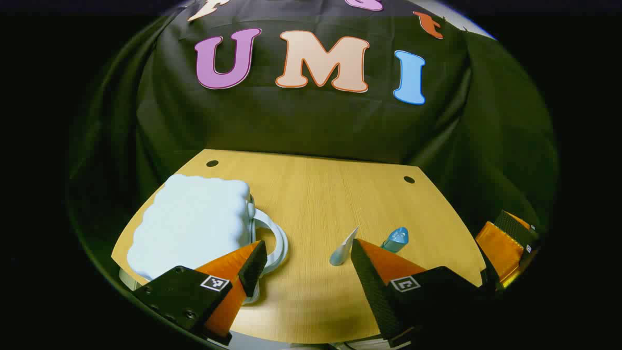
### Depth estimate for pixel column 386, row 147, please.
66.9 centimeters.

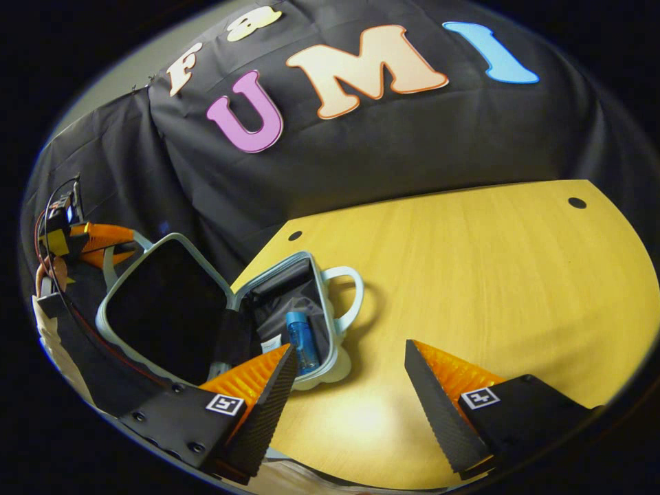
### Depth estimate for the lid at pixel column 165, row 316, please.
30.3 centimeters.

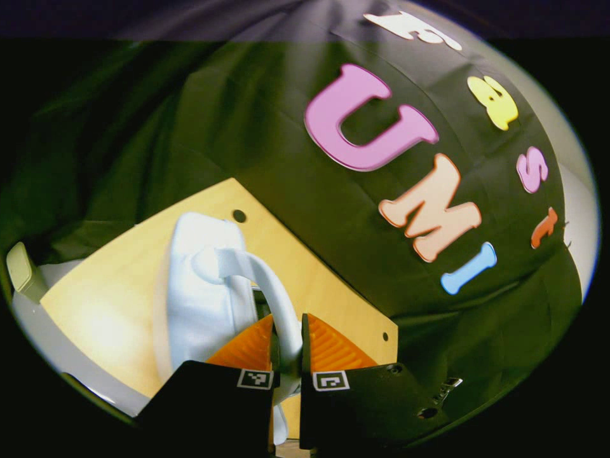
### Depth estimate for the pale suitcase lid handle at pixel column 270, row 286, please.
13.0 centimeters.

